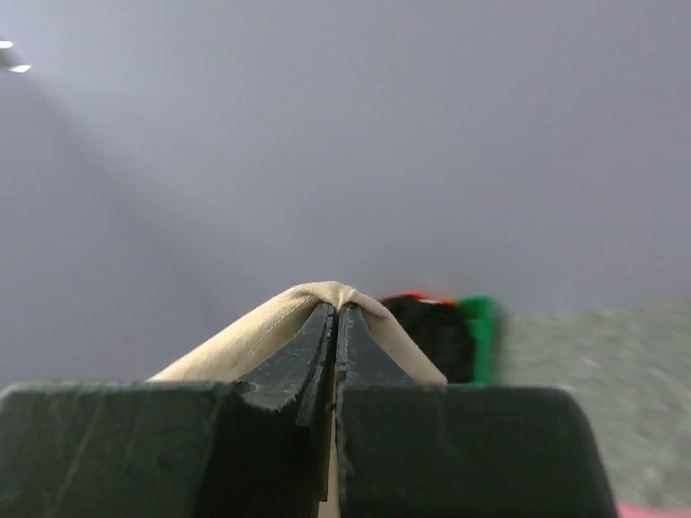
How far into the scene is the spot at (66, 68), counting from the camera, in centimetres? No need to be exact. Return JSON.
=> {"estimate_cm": 92}
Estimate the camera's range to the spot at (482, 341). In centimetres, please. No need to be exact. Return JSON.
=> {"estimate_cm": 86}
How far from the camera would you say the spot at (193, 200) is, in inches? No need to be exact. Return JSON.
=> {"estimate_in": 41}
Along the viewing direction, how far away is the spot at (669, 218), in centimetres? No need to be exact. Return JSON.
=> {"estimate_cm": 70}
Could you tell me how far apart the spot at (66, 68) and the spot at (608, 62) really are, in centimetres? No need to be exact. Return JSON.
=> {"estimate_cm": 105}
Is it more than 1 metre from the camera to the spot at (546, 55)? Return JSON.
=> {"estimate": false}
